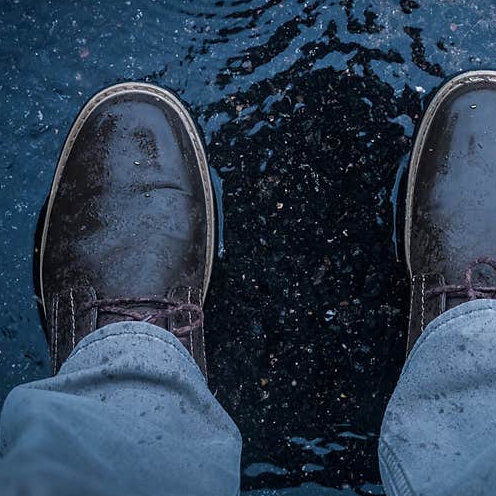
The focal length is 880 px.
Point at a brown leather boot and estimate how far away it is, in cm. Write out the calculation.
Pixel: (127, 221)
Endpoints: (55, 371), (143, 85)
Apparent size = √((143 − 55)² + (371 − 85)²) = 299 px
Actual size ≈ 19.0 cm
Depth = focal length × actual size / apparent size = 880 × 19.0 / 299 = 55.9 cm
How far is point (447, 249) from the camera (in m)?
0.56
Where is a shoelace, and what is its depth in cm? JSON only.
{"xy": [490, 291], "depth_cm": 55.2}
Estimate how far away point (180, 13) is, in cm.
56.6
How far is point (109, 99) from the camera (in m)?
0.56
